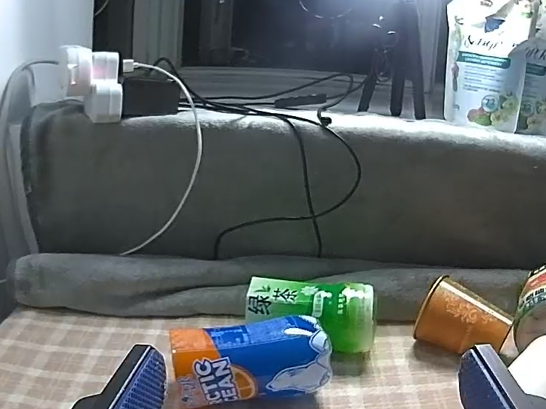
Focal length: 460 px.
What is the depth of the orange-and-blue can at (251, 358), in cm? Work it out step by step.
Physical size ~ 5.6 cm
Edges: (248, 323), (256, 396)
Apparent size = sqrt((256 - 248)**2 + (396 - 323)**2) = 73 px
Distance from the camera = focal length * physical size / apparent size = 460 * 5.6 / 73 = 35.3 cm
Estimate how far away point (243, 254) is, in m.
0.50
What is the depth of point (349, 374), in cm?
39.8
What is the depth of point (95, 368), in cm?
36.6
